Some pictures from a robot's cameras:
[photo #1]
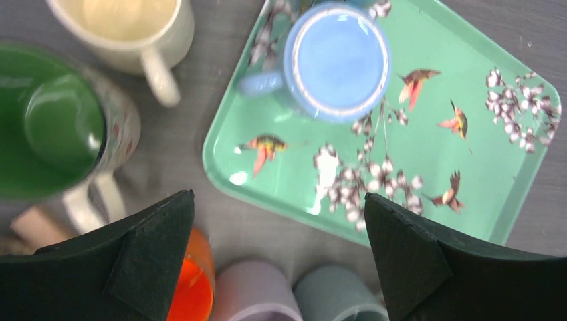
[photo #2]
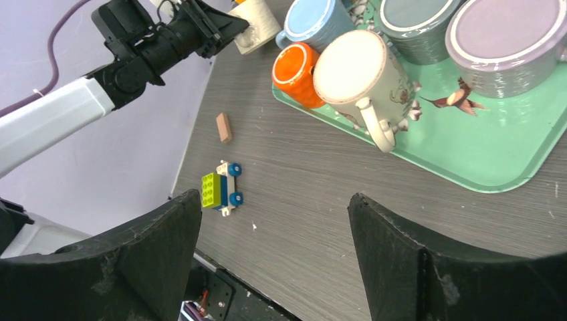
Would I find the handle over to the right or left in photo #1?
left
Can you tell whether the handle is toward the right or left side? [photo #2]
right
